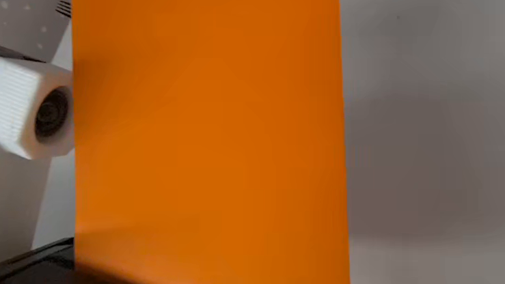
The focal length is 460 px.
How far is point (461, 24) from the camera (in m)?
0.392
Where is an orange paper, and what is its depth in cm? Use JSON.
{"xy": [206, 39], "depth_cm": 17.4}
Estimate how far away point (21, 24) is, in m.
0.782
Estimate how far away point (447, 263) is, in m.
0.319
